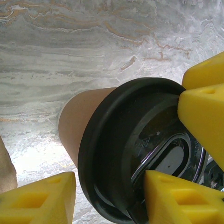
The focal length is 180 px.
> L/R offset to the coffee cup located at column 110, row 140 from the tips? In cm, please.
About 0.1cm right, I think.
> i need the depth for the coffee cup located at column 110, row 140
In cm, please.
Maybe 8.5cm.
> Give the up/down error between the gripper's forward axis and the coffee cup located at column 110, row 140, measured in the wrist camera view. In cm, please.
A correction of 2.3cm up.
